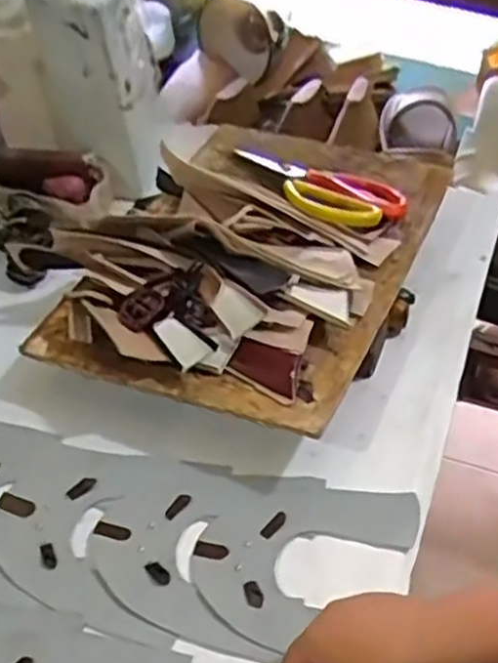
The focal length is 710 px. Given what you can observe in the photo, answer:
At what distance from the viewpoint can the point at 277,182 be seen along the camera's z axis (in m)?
0.764

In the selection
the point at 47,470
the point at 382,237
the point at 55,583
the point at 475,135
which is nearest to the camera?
the point at 55,583

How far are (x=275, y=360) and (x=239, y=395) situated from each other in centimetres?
4.1

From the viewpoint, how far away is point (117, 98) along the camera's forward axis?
29.50 inches

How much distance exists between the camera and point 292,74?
119.6cm

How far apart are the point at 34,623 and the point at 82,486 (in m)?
0.115

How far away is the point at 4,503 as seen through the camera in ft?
1.848

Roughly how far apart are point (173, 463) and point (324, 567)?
0.154 metres

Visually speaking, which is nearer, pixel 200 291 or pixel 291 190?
pixel 200 291

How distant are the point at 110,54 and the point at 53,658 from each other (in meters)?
0.519

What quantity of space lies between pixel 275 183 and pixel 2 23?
0.861ft

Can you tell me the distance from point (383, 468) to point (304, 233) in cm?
22.6

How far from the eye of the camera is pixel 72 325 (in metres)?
0.604

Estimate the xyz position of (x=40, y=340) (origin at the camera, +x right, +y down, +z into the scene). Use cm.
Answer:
(-16.3, 1.4, 61.7)

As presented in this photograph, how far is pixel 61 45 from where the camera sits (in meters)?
0.730

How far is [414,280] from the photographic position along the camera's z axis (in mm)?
700

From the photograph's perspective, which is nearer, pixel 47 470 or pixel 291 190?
pixel 47 470

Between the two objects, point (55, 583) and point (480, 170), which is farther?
point (480, 170)

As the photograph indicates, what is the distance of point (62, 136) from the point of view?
0.798 meters

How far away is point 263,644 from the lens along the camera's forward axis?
1.529 feet

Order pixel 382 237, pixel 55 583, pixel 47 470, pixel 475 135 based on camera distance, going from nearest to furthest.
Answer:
1. pixel 55 583
2. pixel 47 470
3. pixel 382 237
4. pixel 475 135

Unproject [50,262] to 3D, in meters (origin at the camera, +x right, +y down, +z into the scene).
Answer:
(-0.165, -0.050, 0.674)

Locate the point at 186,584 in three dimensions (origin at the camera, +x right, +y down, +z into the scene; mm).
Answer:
(-47, 184, 503)
